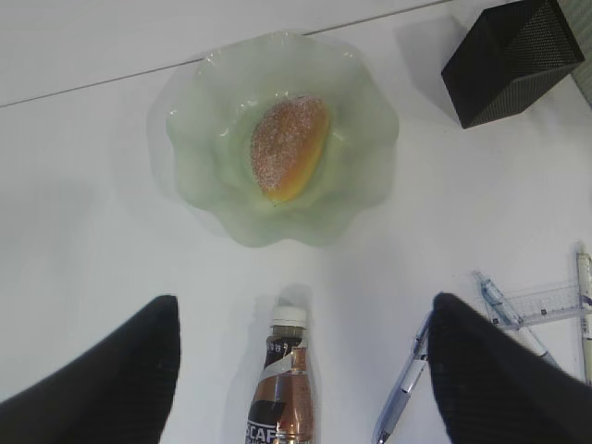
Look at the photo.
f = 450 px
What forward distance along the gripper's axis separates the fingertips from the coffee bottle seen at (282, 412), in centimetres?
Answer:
18.8 cm
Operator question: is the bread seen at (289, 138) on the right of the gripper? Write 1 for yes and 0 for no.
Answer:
0
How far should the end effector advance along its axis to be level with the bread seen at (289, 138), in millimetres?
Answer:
307 mm
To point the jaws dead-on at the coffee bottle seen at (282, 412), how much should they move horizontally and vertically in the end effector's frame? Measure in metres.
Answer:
0.015 m left and 0.218 m down
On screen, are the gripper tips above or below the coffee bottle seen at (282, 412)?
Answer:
above
